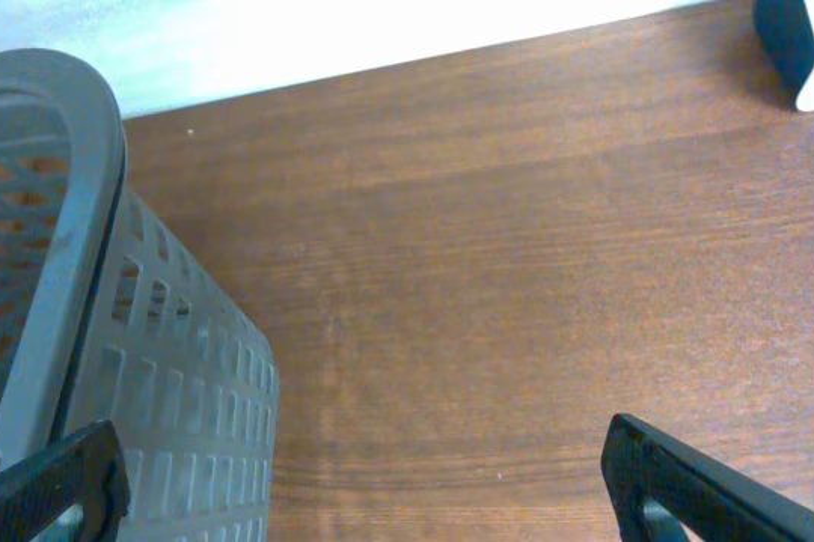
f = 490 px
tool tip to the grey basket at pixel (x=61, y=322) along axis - 5 centimetres
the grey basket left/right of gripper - Left
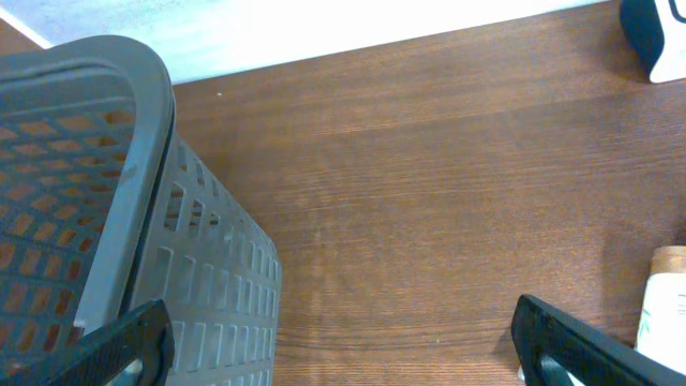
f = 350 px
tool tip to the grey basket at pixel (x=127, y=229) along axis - 5 centimetres
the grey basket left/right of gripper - Left
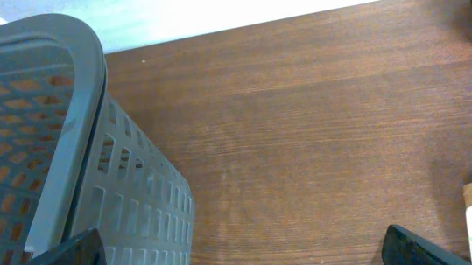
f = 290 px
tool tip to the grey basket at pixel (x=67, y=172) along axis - 5 centimetres
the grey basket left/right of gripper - Left
